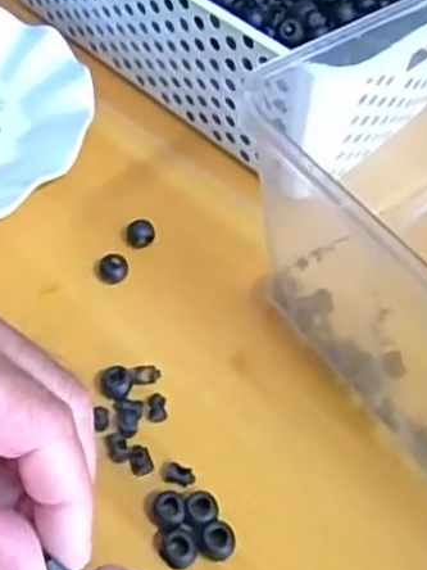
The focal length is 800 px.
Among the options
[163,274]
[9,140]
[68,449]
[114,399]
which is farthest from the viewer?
[9,140]

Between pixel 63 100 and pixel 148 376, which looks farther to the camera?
pixel 63 100

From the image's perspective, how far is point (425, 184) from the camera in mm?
469

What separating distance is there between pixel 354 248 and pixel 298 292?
0.047 meters

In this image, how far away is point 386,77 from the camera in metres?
0.407

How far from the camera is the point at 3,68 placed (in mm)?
502

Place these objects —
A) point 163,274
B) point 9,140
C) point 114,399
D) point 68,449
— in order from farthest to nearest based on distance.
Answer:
point 9,140 > point 163,274 > point 114,399 > point 68,449

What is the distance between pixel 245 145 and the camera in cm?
46.4

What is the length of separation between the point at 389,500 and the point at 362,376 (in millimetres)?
55

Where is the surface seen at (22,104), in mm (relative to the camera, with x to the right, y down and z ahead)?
(-121, -113, 493)

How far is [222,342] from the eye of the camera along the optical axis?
415 millimetres

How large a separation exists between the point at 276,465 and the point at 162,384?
6.5 cm

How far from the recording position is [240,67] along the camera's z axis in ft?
1.355

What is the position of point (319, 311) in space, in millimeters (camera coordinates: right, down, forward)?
(53, 12, 408)

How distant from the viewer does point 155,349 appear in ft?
1.335

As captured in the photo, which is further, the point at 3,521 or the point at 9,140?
the point at 9,140

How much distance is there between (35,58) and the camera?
50.1cm

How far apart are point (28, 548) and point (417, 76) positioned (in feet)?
1.066

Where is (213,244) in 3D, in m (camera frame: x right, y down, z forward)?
(0.000, -0.023, 0.450)

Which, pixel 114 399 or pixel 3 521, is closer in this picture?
pixel 3 521

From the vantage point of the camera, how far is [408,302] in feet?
1.442

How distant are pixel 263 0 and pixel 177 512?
0.299 metres

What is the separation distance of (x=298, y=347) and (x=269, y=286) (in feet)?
0.111
